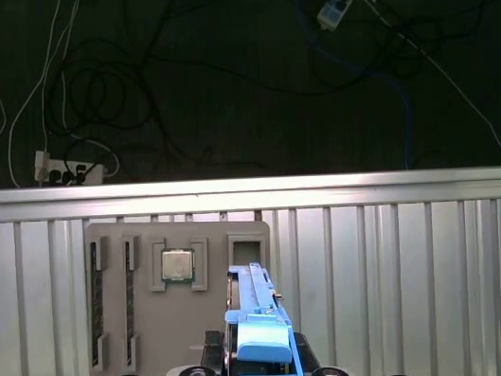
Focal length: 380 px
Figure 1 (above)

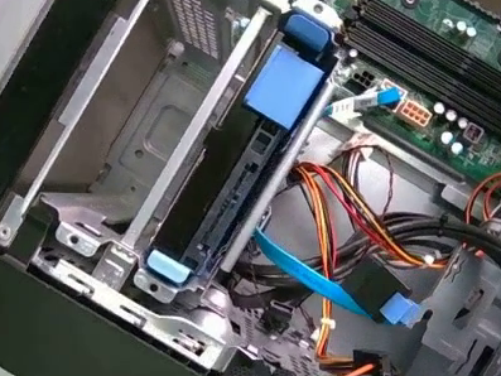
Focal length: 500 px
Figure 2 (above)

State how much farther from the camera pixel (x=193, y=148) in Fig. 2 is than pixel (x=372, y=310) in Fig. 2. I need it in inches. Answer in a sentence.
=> From the viewpoint, pixel (x=193, y=148) in Fig. 2 is farther than pixel (x=372, y=310) in Fig. 2 by approximately 2.0 inches.
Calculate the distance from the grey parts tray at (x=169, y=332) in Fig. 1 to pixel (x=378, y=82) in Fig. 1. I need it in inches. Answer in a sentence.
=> A straight line from the grey parts tray at (x=169, y=332) in Fig. 1 to pixel (x=378, y=82) in Fig. 1 would be 45.8 inches long.
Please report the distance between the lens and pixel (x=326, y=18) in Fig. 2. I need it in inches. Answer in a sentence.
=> The camera is separated from pixel (x=326, y=18) in Fig. 2 by 7.5 inches.
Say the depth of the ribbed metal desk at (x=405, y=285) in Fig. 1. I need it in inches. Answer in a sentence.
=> Relative to the camera, the ribbed metal desk at (x=405, y=285) in Fig. 1 sits at a depth of 17.4 inches.
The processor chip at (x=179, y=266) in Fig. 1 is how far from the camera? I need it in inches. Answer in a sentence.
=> The z-distance from the camera to the processor chip at (x=179, y=266) in Fig. 1 is 16.0 inches.
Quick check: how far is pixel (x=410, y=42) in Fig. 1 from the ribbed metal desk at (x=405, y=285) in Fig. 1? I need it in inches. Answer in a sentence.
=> The straight-line distance between pixel (x=410, y=42) in Fig. 1 and the ribbed metal desk at (x=405, y=285) in Fig. 1 is 44.5 inches.
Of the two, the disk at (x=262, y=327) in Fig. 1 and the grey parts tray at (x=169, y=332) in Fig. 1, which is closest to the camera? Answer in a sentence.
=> Out of the disk at (x=262, y=327) in Fig. 1 and the grey parts tray at (x=169, y=332) in Fig. 1, closest to the camera is the disk.
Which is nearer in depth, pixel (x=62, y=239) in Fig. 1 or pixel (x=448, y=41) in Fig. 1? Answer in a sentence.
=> Comparing pixel (x=62, y=239) in Fig. 1 with pixel (x=448, y=41) in Fig. 1, the nearer to the camera is pixel (x=62, y=239) in Fig. 1.
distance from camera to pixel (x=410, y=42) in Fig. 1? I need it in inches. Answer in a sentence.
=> Measured from the camera, pixel (x=410, y=42) in Fig. 1 is 51.8 inches away.
